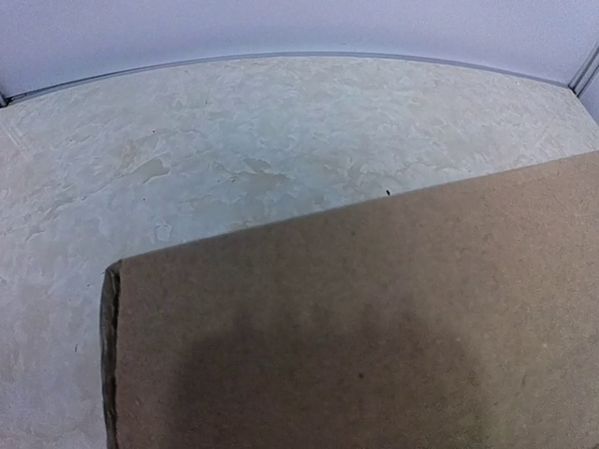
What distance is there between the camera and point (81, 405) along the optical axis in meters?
0.20

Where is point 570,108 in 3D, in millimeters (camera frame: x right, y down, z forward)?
(516, -222, 456)

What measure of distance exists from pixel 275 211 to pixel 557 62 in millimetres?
673

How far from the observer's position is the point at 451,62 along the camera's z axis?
473mm

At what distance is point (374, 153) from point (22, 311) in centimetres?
39.7

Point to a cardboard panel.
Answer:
(374,337)

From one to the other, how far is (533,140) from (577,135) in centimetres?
15.2

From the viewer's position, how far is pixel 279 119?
1.182ft

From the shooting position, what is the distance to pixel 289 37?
0.44 metres

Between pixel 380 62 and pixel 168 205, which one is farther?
pixel 380 62

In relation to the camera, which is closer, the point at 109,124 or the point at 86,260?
the point at 86,260

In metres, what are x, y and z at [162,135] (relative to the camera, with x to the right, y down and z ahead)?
(-0.155, -0.101, 0.341)

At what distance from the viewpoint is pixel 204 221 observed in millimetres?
291

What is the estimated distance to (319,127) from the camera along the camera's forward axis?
35.8 cm

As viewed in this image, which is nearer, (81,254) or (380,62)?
(81,254)

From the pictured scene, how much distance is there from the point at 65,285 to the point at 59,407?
0.11 metres

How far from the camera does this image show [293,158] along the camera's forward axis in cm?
33.3

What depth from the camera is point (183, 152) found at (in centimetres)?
33.0
